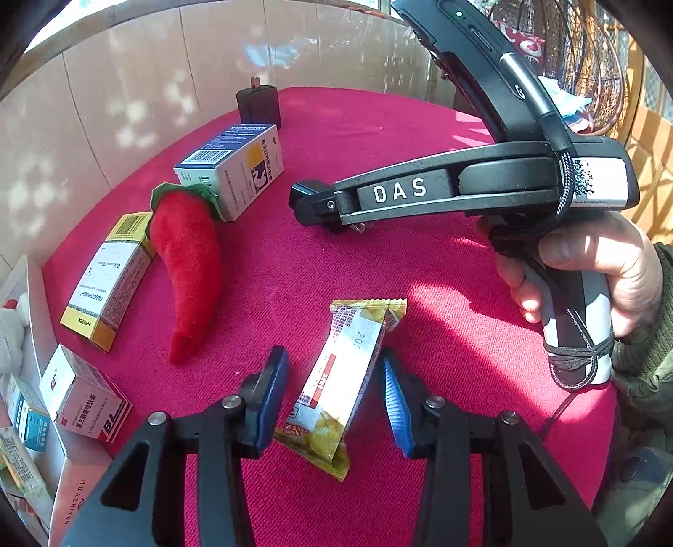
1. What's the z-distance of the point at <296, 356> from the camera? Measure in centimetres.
13.2
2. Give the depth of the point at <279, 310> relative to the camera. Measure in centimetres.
14.8
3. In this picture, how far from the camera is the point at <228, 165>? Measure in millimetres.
163
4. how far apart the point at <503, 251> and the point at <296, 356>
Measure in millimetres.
118
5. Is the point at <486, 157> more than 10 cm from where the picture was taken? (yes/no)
no
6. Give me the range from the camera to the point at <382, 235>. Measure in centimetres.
18.1
